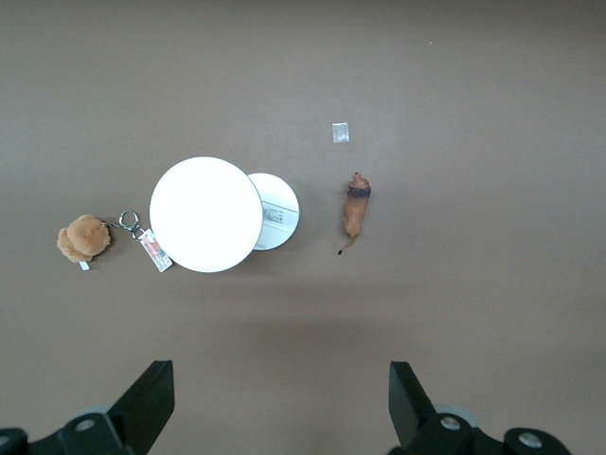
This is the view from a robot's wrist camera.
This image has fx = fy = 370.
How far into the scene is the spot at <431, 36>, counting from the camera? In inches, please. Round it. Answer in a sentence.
The z-distance from the camera to the spot at <431, 36> is 22 in.
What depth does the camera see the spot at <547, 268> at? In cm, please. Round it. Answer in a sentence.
The z-distance from the camera to the spot at <547, 268> is 58 cm.
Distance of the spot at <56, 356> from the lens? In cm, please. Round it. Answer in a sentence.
In camera coordinates, the spot at <56, 356> has a depth of 62 cm.
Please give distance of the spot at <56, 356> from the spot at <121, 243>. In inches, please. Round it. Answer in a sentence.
Taking depth into account, the spot at <56, 356> and the spot at <121, 243> are 9 in apart.
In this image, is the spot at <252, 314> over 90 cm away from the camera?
No
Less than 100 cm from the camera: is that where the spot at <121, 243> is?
Yes
